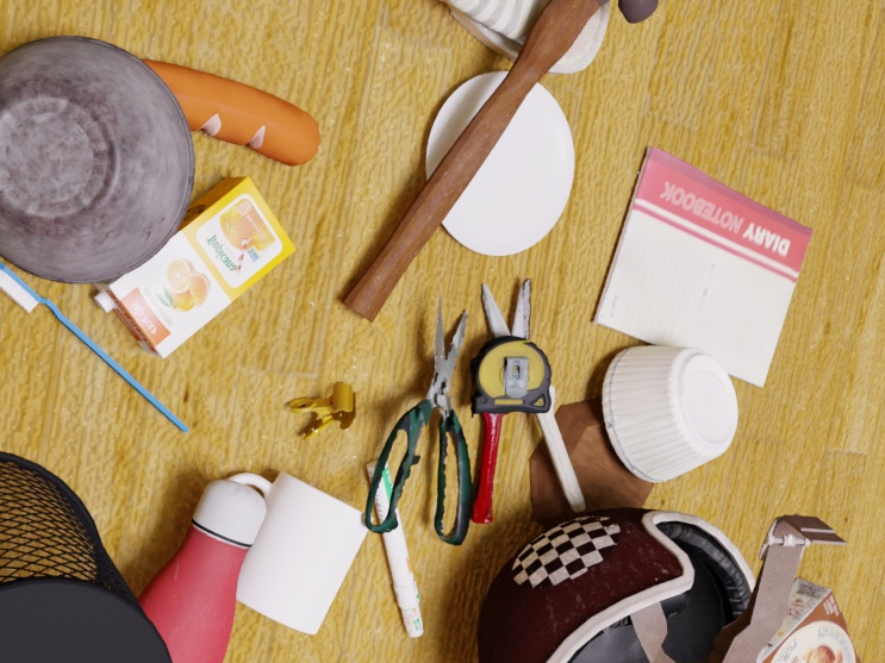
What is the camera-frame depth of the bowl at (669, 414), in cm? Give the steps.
Edges: (660, 345), (660, 482)
Physical size parallel to the image plane: about 11.1 cm
Size in the image = 482 - 345 = 137 px
Focal length: about 1090 px
Depth = focal length * physical size / size in the image = 1090 * 11.1 / 137 = 88.3 cm
